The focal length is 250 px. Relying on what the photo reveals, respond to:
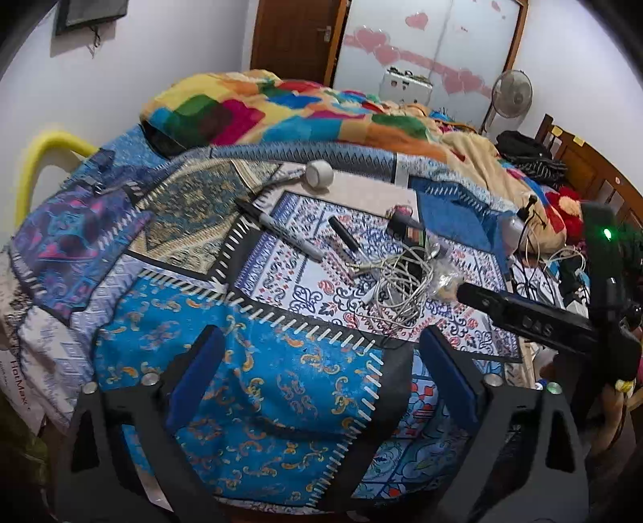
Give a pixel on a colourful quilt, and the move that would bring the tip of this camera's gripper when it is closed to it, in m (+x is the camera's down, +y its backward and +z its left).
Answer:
(301, 108), offset (-0.428, -0.427, 0.055)

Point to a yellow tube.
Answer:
(38,146)

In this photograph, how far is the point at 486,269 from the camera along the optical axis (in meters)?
0.281

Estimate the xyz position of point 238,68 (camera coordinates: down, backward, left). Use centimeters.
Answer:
(-202.4, -193.7, 88.8)

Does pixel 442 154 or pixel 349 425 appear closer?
pixel 349 425

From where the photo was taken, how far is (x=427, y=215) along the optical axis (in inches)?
13.19

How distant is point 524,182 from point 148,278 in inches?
37.45

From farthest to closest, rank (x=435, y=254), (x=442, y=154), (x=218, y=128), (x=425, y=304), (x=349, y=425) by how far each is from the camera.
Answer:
(x=218, y=128), (x=442, y=154), (x=435, y=254), (x=425, y=304), (x=349, y=425)

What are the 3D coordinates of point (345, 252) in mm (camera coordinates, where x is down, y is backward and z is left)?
(-7, -259, -24)

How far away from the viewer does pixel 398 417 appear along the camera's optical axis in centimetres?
16.2

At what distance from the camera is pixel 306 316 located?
20.3cm

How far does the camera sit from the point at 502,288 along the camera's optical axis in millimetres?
261

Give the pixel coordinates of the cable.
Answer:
[402,290]

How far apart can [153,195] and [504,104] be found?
6.521 ft

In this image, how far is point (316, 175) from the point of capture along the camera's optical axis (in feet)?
1.004

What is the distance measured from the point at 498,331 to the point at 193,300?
1.030ft

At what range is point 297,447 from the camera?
0.166 meters

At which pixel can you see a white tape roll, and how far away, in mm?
(319,172), 303 mm

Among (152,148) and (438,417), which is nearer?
(438,417)

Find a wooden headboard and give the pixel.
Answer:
(582, 161)

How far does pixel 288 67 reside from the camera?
6.533 feet

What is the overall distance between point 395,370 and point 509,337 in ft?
0.522
